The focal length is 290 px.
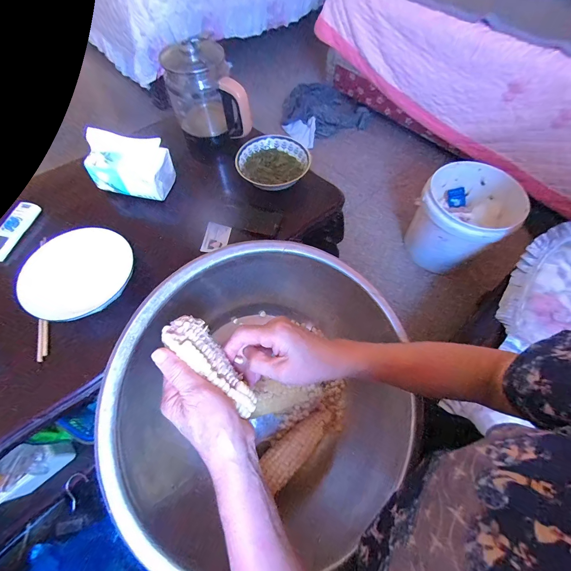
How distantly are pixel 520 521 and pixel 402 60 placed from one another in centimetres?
157.2

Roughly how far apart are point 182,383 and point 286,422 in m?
0.230

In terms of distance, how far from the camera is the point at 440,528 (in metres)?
0.207

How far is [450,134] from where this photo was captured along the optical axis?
125.1 cm

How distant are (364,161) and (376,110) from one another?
0.294 m

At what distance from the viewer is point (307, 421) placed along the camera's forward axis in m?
0.430

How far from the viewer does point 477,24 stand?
975 mm

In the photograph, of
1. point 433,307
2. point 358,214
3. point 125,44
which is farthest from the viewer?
point 125,44

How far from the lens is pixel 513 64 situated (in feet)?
3.155

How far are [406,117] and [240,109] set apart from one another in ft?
3.369

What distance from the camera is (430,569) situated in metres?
0.194

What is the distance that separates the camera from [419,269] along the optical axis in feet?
3.600

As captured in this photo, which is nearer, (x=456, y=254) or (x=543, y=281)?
(x=543, y=281)

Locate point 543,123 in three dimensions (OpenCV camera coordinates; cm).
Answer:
(91.3, -57.2, 100.8)

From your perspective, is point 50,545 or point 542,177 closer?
point 50,545

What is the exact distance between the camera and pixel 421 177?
4.366 ft

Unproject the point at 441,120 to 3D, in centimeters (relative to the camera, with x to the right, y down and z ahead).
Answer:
(68.2, -72.0, 124.3)

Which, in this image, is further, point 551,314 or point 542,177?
point 542,177

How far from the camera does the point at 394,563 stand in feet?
0.731

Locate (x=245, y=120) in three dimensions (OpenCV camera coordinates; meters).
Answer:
(-0.099, -0.407, 0.702)

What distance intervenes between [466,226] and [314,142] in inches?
34.24

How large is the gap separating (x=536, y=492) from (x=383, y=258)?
98.2cm

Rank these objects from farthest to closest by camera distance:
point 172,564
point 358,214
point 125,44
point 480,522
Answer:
point 125,44
point 358,214
point 172,564
point 480,522
